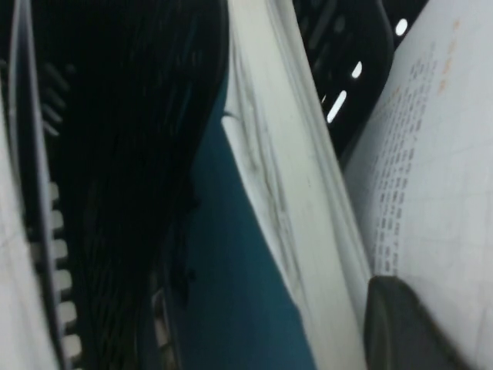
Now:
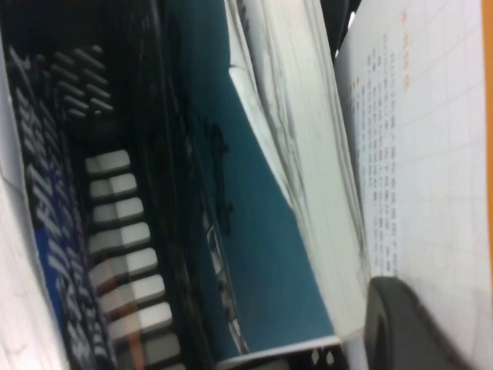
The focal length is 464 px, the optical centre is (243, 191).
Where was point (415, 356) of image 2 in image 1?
on the gripper
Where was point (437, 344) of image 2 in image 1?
on the gripper
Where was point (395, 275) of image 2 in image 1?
moved
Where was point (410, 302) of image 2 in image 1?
on the gripper
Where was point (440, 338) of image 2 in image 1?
on the gripper
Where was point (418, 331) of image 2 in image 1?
on the gripper
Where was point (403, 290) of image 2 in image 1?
on the gripper
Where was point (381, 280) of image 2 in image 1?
on the gripper
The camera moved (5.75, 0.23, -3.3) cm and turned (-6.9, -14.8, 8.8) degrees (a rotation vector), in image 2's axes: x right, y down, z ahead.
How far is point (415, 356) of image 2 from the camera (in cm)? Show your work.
Same point in image 1: it moves with the camera, so can't triangulate
Depth by eye ≈ 7.5 cm
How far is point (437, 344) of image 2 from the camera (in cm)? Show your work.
Same point in image 1: it moves with the camera, so can't triangulate
Depth by eye ≈ 7.8 cm
